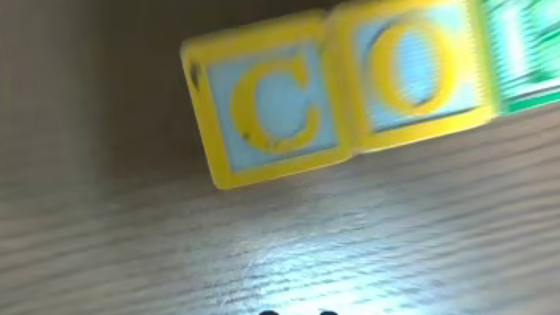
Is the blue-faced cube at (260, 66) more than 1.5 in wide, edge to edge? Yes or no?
No.
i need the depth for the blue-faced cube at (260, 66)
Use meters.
0.098 m.
